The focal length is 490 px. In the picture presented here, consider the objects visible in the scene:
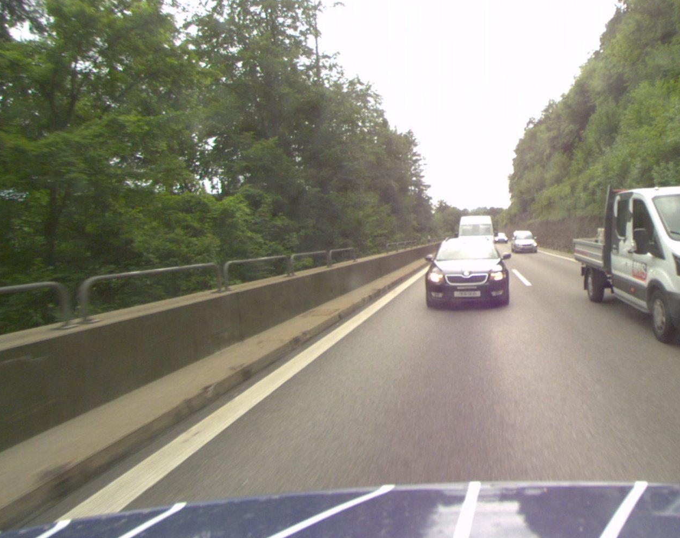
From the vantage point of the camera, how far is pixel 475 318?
9269mm

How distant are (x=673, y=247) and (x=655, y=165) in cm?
1156

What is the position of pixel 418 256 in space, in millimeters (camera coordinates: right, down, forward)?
(4418, -657, 26547)

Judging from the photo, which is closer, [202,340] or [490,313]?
[202,340]

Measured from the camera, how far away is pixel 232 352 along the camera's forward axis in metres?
7.28

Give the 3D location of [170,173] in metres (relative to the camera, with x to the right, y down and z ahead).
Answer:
(-4.21, -2.59, 14.77)

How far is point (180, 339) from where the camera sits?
244 inches

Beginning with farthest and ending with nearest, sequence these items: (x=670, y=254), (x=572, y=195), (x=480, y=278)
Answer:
1. (x=572, y=195)
2. (x=480, y=278)
3. (x=670, y=254)

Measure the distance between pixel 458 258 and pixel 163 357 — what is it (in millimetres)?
7886

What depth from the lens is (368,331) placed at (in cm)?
892

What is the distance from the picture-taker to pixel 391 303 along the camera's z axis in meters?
12.3

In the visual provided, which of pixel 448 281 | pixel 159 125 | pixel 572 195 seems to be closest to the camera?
pixel 448 281

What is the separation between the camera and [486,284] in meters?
10.7

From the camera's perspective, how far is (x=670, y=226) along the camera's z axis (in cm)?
800

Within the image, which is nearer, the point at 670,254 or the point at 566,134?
the point at 670,254

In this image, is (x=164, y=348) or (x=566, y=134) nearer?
(x=164, y=348)

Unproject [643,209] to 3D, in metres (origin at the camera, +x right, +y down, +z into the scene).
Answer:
(5.23, -1.00, 7.45)

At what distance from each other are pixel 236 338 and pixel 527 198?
237 ft

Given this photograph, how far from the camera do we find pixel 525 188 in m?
69.2

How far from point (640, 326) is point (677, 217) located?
10.2 ft

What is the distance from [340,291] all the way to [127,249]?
5.69 metres

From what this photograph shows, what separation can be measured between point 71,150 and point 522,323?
10286mm

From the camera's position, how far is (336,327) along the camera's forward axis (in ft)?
30.5
